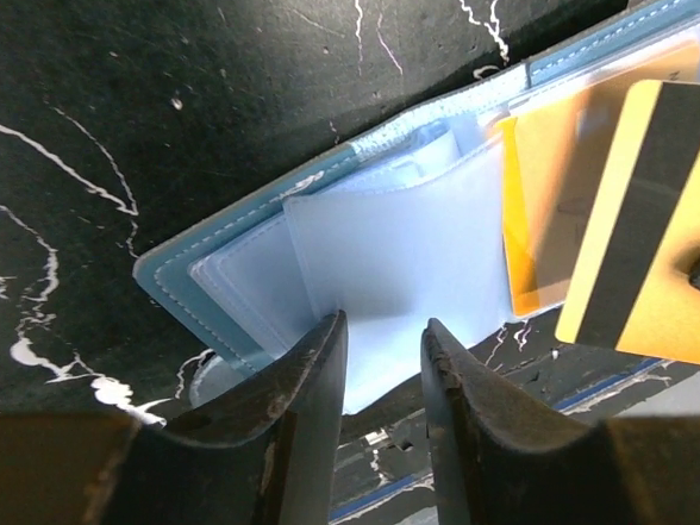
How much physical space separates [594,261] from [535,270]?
0.025m

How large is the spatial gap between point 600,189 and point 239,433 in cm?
10.5

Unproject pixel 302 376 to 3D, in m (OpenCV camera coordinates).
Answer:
(-0.008, 0.021, 0.096)

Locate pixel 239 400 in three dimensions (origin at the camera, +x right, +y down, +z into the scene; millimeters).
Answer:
(-18, 23, 86)

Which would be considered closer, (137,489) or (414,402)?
(137,489)

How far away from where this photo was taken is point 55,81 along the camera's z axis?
9.1 cm

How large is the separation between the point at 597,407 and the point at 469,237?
22.1 centimetres

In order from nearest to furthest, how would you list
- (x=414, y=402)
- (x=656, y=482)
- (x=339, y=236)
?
(x=656, y=482) → (x=339, y=236) → (x=414, y=402)

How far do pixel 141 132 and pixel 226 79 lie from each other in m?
0.019

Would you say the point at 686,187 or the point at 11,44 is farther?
the point at 686,187

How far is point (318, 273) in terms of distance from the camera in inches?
5.33

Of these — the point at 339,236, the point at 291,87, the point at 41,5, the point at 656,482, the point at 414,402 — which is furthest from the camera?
the point at 414,402

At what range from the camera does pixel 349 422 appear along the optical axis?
0.697ft

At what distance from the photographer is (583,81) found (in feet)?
0.398

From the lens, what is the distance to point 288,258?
130 mm

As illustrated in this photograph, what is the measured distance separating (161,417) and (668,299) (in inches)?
6.03

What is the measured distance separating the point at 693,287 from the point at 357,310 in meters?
0.092

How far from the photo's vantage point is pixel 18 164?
9.8 centimetres

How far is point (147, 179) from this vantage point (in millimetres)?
109

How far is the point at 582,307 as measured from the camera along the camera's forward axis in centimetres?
14.8

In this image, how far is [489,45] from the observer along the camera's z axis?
11.5 cm

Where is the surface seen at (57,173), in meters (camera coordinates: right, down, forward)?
(-0.055, -0.017, 0.102)
